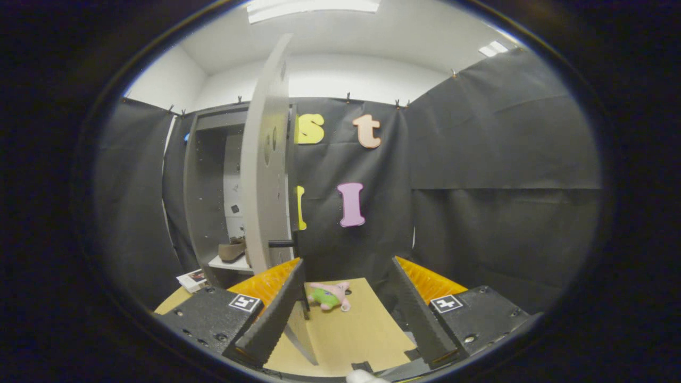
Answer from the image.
Operator: Camera-to-grey shoe cabinet @ (204, 185) range? Answer in centimetres. Format: JSON
Robot: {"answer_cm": 49.2}
Operator: Relative to the camera, is the spot at (341, 166) farther off than the white shelf @ (229, 263)? Format: JSON
Robot: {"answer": true}
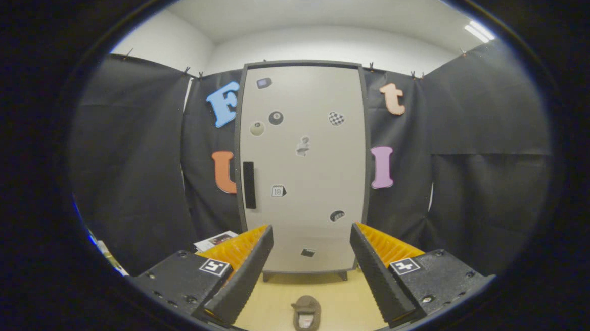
Operator: Camera-to-black vertical handle @ (249, 184) range? Answer in centimetres. Format: JSON
Robot: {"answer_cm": 46.5}
Operator: Relative to the camera, is the spot at (224, 137) farther off than the spot at (335, 201)? Format: JSON
Robot: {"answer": true}
